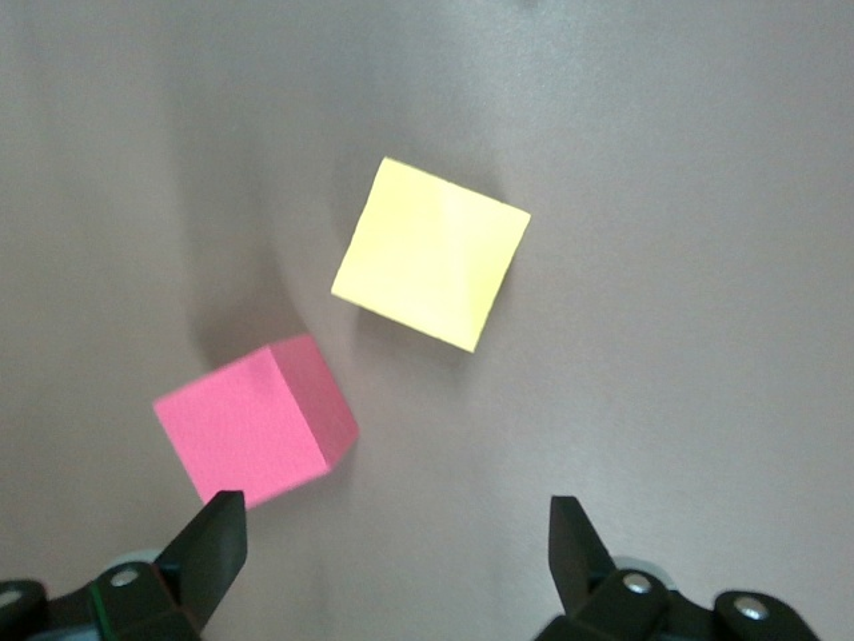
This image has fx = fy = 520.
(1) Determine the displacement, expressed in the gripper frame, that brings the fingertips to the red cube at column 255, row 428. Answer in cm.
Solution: 6.4 cm to the left / 1.4 cm up / 5.6 cm forward.
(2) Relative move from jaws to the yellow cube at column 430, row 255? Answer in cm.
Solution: 1.0 cm to the right / 8.6 cm up / 5.1 cm forward.
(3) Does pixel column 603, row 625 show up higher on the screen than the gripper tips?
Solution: No.
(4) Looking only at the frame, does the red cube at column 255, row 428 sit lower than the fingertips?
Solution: No.
